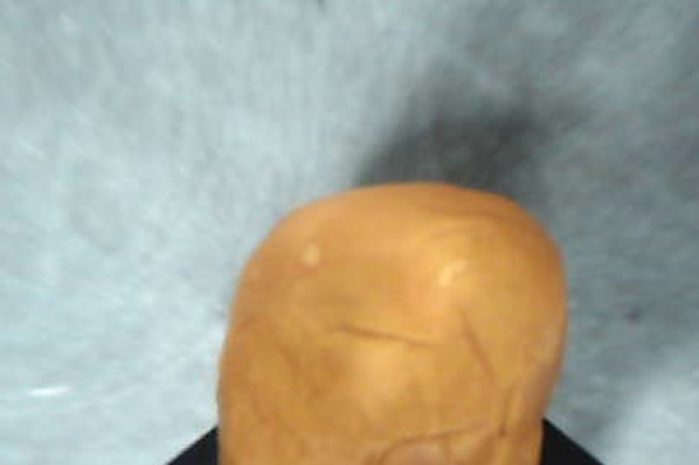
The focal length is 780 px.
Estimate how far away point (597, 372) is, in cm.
14.9
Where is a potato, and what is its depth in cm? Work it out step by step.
Location: (397, 367)
Edges: (218, 428), (542, 431)
Size in the image = sqrt((542 - 218)^2 + (431 - 428)^2) = 324 px
True size: about 4.2 cm
Distance from the camera = focal length * true size / size in the image = 780 * 4.2 / 324 = 10.1 cm
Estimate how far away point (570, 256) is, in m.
0.143
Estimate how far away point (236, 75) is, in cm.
14.3
